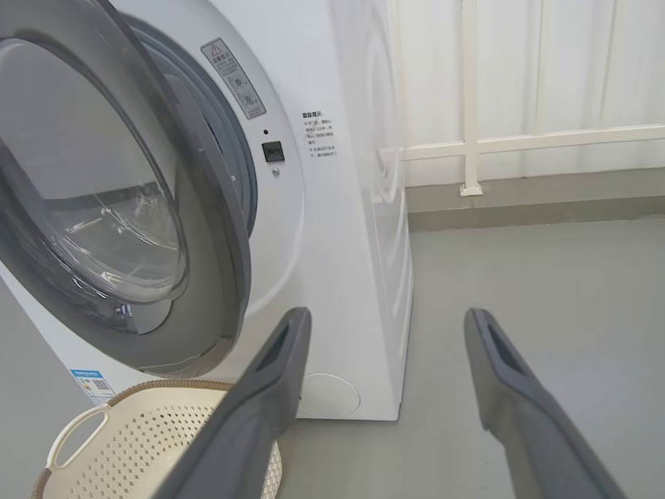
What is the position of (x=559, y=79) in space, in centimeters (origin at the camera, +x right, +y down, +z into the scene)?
(57.4, -43.4, 92.8)

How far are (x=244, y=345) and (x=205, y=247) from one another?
26.7cm

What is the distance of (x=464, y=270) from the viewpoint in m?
0.901

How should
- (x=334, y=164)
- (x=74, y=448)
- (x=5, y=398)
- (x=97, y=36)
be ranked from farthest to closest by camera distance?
(x=5, y=398) > (x=74, y=448) > (x=334, y=164) > (x=97, y=36)

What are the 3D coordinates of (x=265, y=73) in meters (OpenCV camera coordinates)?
(-0.063, -0.166, 0.372)

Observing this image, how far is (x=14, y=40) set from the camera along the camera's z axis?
0.360 metres

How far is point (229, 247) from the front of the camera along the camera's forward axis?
1.015 feet

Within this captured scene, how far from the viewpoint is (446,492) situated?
468 millimetres

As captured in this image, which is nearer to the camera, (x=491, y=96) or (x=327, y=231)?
(x=327, y=231)

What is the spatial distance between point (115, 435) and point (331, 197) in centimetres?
48.1

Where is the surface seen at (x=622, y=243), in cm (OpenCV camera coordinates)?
(69.4, -1.4, 85.9)

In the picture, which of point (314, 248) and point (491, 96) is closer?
point (314, 248)

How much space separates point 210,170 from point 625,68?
108.5 centimetres

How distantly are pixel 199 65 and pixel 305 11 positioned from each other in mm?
124

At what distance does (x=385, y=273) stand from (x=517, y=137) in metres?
0.746

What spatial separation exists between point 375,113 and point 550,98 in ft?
2.433

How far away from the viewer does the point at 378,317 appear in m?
0.467

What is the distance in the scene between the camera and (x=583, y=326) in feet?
2.172

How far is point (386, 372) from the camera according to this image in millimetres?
510

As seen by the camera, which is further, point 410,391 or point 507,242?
point 507,242

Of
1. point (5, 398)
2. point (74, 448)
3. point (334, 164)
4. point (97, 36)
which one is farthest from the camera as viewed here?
point (5, 398)

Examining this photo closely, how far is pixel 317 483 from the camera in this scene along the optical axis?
52.2 centimetres

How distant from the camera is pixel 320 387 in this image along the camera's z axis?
55.6cm
